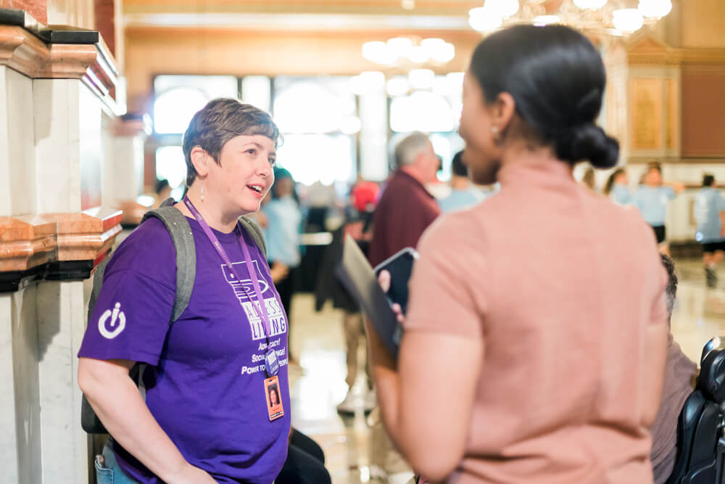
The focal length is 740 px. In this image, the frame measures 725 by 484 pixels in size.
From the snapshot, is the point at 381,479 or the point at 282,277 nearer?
the point at 381,479

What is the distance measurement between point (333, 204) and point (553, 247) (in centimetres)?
1331

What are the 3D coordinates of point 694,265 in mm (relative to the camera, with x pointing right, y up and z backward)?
(5930, -414, -13273)

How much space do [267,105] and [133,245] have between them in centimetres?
1687

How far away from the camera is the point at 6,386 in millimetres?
1699

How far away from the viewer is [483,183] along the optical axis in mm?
1158

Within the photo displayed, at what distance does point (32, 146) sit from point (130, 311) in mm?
688

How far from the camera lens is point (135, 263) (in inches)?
63.0

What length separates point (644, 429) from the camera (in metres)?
1.13

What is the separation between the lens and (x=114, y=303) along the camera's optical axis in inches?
61.5

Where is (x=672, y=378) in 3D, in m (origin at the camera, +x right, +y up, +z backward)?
(0.95, -0.42, -2.27)

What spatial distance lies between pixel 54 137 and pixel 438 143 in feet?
58.6

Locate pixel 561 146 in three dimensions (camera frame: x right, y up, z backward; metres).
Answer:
(0.28, 0.14, -1.06)

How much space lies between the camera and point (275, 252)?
21.6ft

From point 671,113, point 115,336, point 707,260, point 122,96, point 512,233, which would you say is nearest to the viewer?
point 512,233

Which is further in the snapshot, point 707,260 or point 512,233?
point 707,260

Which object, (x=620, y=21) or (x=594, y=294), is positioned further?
(x=620, y=21)

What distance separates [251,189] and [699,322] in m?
7.33

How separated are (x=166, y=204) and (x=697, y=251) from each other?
43.1 ft

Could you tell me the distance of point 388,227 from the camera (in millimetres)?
4449

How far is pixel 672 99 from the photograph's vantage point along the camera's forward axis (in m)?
15.9

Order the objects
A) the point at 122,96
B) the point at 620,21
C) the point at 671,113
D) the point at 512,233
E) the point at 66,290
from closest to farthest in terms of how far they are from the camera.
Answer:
1. the point at 512,233
2. the point at 66,290
3. the point at 122,96
4. the point at 620,21
5. the point at 671,113

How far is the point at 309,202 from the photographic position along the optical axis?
549 inches
